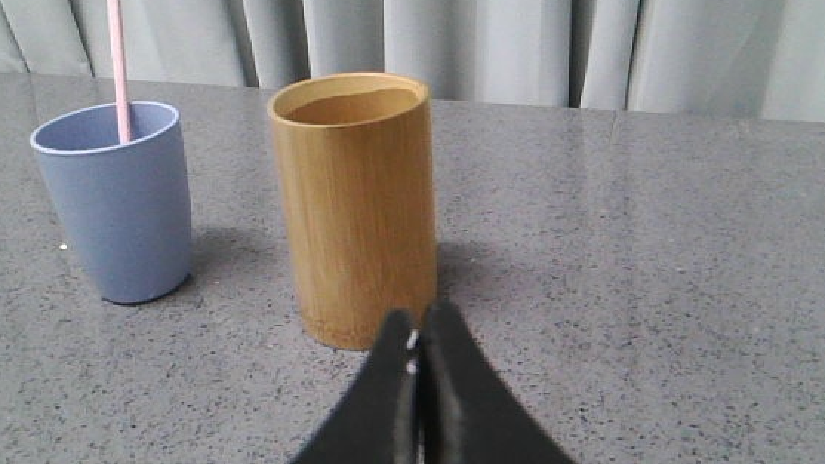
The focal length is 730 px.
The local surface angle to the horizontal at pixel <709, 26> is 89°.
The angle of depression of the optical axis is 30°.
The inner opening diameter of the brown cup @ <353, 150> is 7.6 centimeters.
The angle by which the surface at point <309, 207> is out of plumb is 2°.
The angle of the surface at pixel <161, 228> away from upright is 10°.
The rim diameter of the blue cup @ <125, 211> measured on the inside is 7.4 centimeters.
